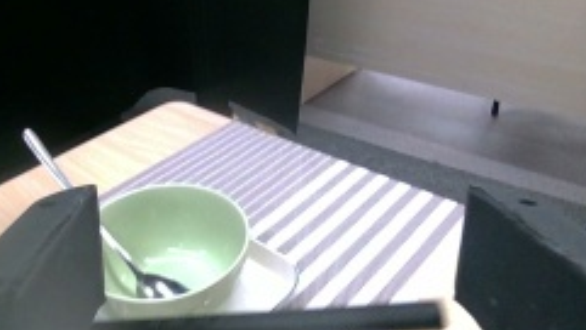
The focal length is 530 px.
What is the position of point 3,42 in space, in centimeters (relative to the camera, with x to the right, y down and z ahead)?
(-66.9, -28.5, 116.0)

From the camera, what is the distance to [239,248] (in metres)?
0.366

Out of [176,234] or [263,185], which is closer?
[176,234]

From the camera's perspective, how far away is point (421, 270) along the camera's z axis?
0.420 m

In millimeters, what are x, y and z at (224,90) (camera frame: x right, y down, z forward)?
(-204, -216, 1546)

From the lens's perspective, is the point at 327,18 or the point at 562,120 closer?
the point at 327,18

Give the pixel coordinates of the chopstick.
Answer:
(305,321)

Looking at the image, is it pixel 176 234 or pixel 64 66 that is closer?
pixel 176 234

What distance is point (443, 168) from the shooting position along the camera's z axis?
1675mm

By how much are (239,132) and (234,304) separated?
266 millimetres

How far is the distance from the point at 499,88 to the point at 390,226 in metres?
1.213

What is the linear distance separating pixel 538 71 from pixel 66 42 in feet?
4.002

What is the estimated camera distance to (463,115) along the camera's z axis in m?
1.952

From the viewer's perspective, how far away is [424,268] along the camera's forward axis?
16.62 inches

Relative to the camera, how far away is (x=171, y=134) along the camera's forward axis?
2.000ft

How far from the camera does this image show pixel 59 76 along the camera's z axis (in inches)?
51.11

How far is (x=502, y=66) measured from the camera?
1.510 meters

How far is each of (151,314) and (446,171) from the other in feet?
4.802
